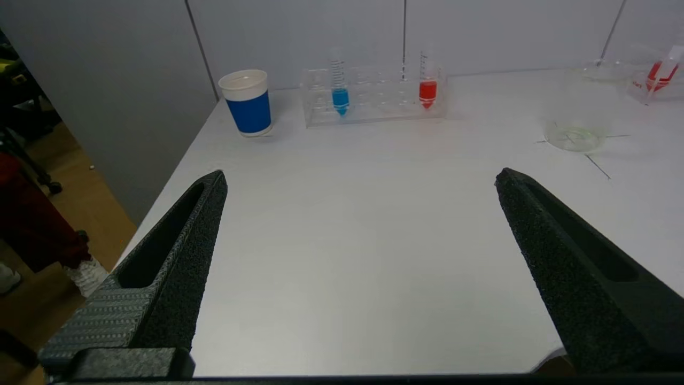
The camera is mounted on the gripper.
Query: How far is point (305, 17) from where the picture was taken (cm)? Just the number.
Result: 64.2
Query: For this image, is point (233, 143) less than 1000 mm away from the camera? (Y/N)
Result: Y
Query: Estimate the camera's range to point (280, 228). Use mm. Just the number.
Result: 412
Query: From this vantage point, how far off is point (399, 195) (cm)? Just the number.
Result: 43.7
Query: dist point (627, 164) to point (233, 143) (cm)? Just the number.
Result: 56.6
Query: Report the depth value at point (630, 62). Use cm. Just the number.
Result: 68.0
